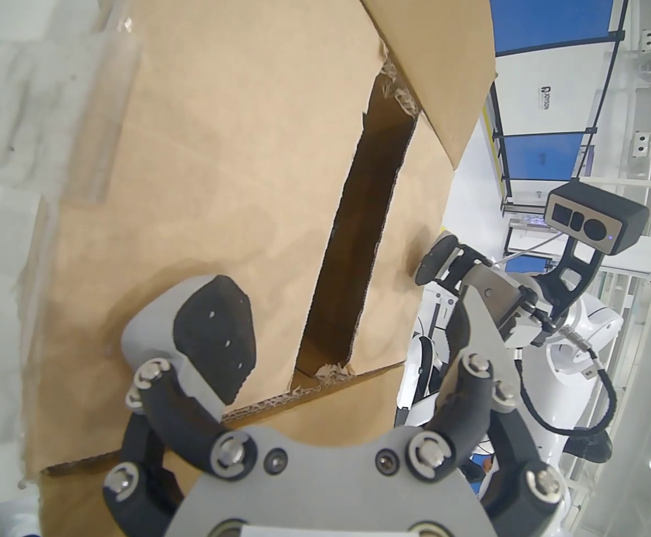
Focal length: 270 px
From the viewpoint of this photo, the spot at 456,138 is 27 cm away.
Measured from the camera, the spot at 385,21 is 15 cm away.
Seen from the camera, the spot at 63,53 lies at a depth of 7 cm.
